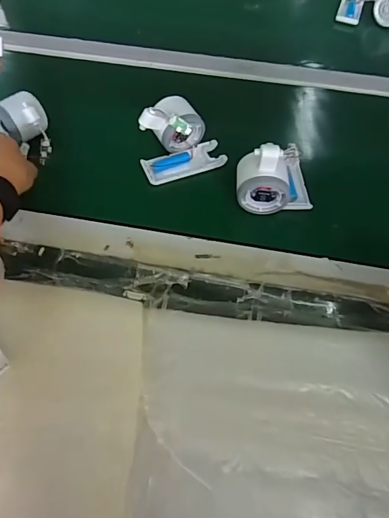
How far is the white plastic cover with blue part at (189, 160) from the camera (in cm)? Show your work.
Edges: (146, 177), (225, 155)
True span ≈ 10.5 cm
Span in pixels = sqrt((225 - 146)^2 + (177 - 155)^2) = 82 px
Focal length ≈ 420 px
Distance = focal length * true span / span in pixels = 420 * 10.5 / 82 = 53.8 cm
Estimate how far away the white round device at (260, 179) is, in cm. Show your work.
Edges: (263, 144), (263, 215)
True span ≈ 8.1 cm
Span in pixels = 215 - 144 = 71 px
Distance = focal length * true span / span in pixels = 420 * 8.1 / 71 = 47.9 cm
